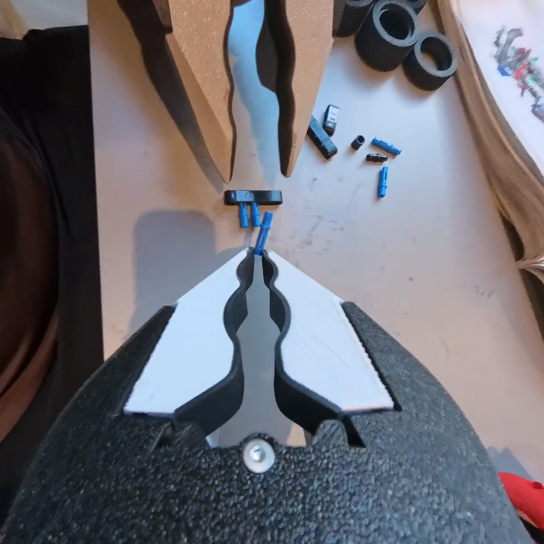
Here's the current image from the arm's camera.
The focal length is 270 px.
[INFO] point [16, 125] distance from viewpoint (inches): 9.3
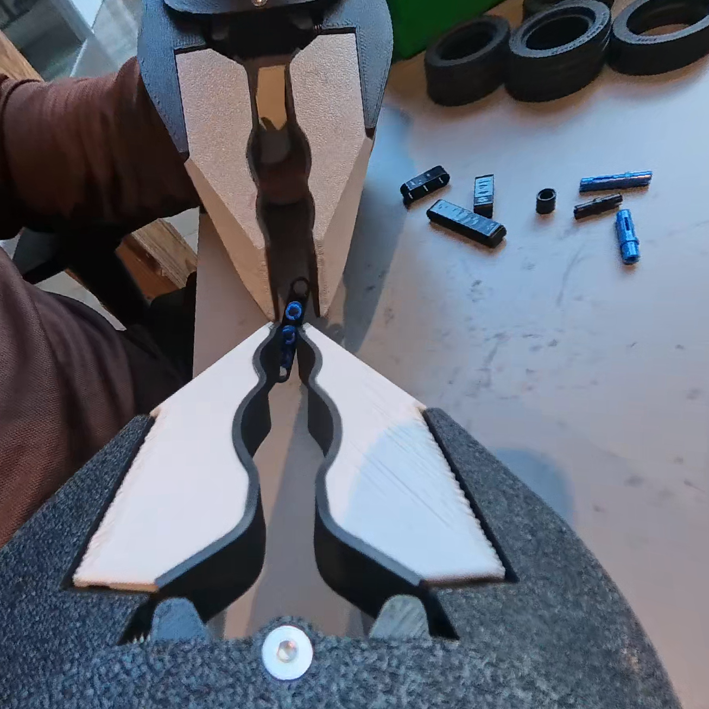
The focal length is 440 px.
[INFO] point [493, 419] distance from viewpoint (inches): 6.6
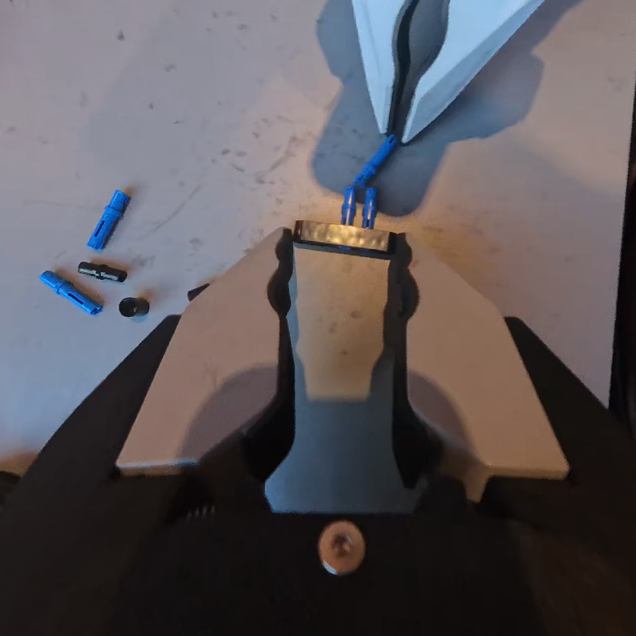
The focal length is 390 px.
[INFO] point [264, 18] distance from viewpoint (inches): 5.9
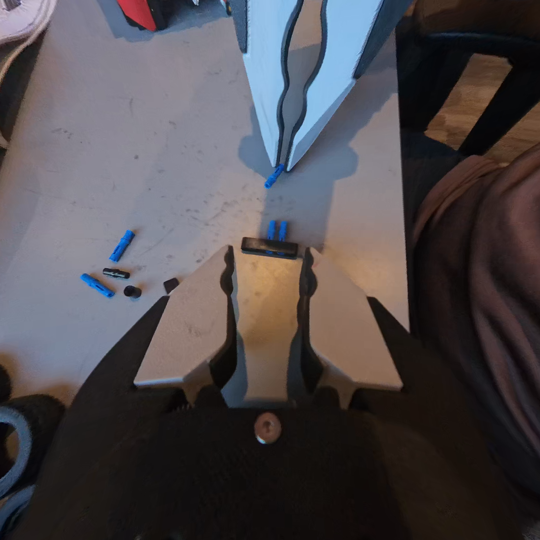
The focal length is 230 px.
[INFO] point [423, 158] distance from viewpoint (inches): 11.3
